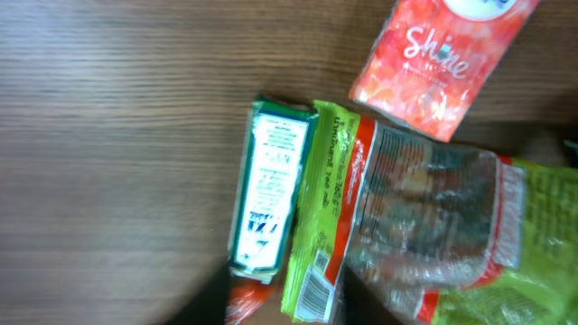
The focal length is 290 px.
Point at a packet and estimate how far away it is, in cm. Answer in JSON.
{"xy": [446, 37], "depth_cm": 12.5}
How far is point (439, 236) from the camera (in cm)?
14.5
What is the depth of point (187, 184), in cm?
17.6
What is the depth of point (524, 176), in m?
0.146
